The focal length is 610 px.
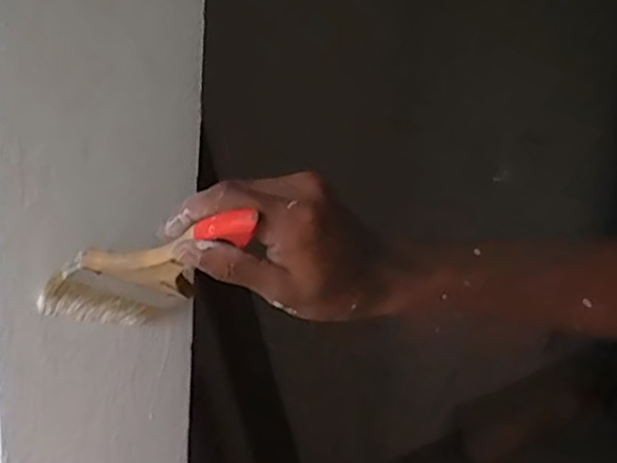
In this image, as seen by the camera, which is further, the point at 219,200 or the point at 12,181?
the point at 12,181

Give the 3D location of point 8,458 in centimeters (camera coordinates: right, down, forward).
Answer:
(-21.0, 15.9, 42.9)

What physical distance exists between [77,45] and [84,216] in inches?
4.40

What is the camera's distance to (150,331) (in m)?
0.471

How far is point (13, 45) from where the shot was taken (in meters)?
0.374

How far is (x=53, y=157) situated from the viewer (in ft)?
1.306

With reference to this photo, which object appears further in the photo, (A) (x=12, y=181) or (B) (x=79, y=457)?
(B) (x=79, y=457)

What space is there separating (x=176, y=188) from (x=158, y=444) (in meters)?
0.213

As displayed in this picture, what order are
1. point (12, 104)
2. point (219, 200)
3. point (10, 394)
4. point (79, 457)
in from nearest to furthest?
point (219, 200) → point (12, 104) → point (10, 394) → point (79, 457)

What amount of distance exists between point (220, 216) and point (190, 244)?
0.072ft

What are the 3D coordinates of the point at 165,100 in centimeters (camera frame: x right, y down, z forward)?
(-10.2, -9.4, 44.0)

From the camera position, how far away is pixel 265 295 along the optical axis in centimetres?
32.1

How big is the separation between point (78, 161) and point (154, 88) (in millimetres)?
74

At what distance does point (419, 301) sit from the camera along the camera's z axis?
35.3 cm

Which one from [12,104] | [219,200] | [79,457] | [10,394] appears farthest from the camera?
[79,457]

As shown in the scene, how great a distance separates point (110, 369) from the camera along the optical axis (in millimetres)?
460

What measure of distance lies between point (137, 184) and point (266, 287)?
16.5cm

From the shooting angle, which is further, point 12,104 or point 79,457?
point 79,457

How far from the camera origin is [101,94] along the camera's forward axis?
1.348ft

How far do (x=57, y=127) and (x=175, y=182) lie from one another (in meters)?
0.090

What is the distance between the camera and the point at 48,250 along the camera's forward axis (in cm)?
40.9

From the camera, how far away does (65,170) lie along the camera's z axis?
1.328 ft

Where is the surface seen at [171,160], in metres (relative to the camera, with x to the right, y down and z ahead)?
(-0.100, -0.052, 0.447)
